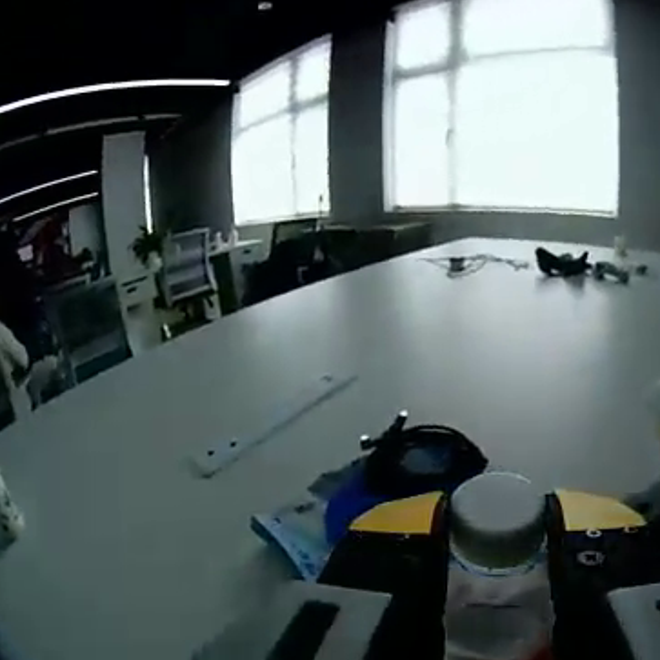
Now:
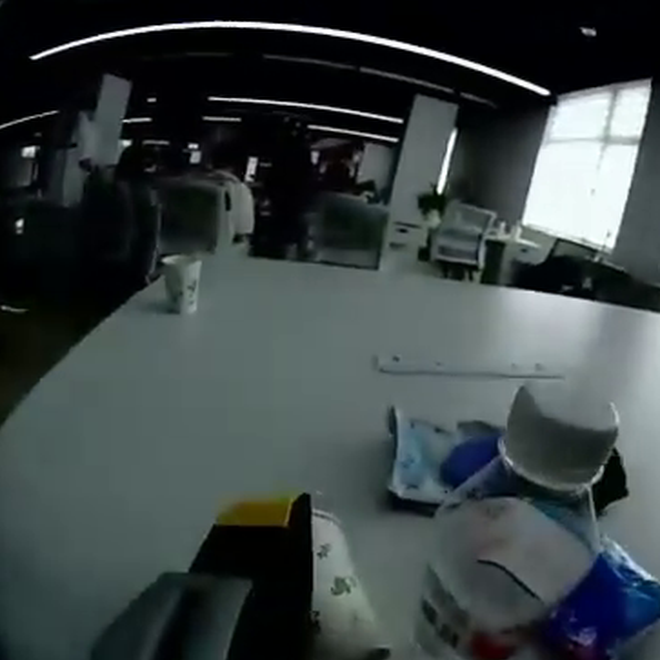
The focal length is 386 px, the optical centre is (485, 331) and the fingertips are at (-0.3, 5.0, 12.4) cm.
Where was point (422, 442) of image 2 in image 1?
[298, 530]
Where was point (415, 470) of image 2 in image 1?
[314, 559]
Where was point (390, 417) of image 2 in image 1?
[255, 527]
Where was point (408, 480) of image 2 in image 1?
[319, 576]
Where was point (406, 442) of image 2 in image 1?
[289, 542]
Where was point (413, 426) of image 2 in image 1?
[280, 520]
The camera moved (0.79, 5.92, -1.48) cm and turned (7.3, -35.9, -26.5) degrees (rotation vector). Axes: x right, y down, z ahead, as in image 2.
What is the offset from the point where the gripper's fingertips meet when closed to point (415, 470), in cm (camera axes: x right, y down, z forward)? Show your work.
Same point in image 1: (314, 559)
Lens distortion: too large to triangulate
Estimated depth ≈ 29.4 cm
Right of the camera ≈ -5.7 cm
Down from the camera ≈ 11.2 cm
Offset = (right, down, depth) - fingertips = (-5.7, 11.2, 29.4) - (-0.3, 5.0, 12.4) = (-5.4, 6.2, 17.0) cm
Is that point where the fingertips would close? no
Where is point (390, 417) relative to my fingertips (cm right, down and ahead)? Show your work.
Same point in image 1: (255, 527)
Lens distortion: large, but it has little effect on this depth
Without the rotation = (255, 527) rotated by (-7.3, 35.9, 26.5) degrees = (446, 489)
Shift in y = 489 - 417 = 72 px
Pixels from centre = 489 - 331 = 158 px
Depth = (focal length × move down - pixels from centre × move ahead) / shift = (386 × 5.92 - 158 × (-1.48)) / 72 = (2285.12 - (-233.84)) / 72 = 2518.96 / 72 = 35.0 cm
Right of the camera ≈ -9.0 cm
Down from the camera ≈ 8.1 cm
Offset = (right, down, depth) - fingertips = (-9.0, 8.1, 35.0) - (-0.3, 5.0, 12.4) = (-8.7, 3.1, 22.6) cm
Is that point where the fingertips would close? no
